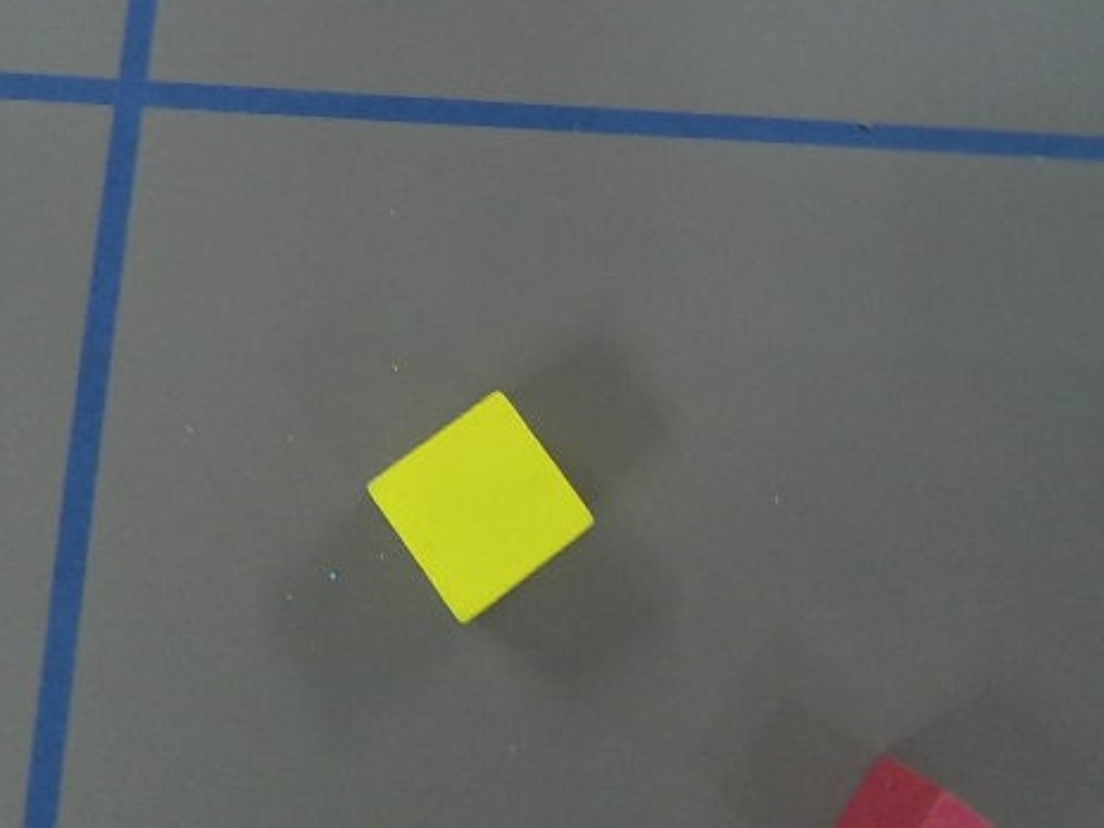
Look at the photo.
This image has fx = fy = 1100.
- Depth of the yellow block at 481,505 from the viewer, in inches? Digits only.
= 12.2
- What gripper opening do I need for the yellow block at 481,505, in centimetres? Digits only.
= 4.5
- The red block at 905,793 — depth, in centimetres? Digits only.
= 34.2
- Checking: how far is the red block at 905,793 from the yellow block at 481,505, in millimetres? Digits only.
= 165
